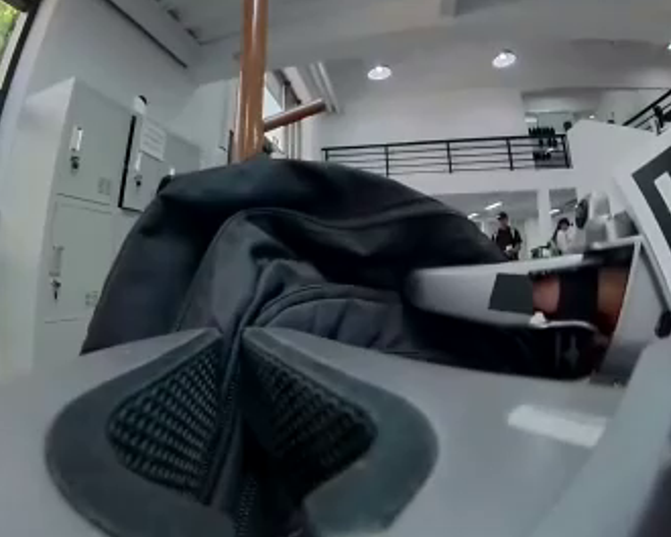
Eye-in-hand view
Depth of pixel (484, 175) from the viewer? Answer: About 7.19 metres.
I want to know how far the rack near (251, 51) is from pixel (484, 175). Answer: About 8.04 metres.
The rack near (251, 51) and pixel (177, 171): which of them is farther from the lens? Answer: Pixel (177, 171).
